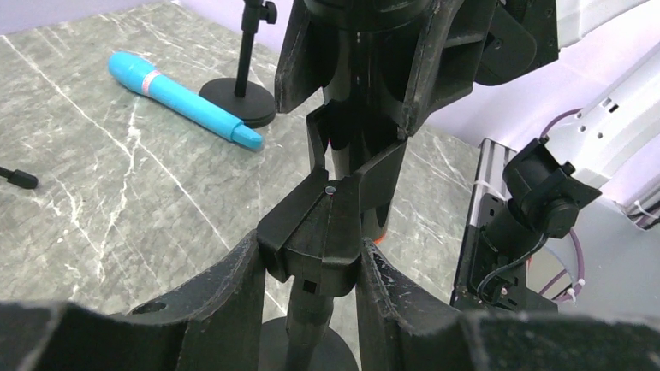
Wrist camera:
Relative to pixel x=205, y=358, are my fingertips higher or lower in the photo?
higher
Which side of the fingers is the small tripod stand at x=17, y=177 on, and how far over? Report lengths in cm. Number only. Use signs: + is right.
-29.5
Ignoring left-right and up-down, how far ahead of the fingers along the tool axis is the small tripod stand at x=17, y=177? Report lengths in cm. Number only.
15.3
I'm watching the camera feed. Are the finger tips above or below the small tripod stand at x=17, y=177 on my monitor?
below
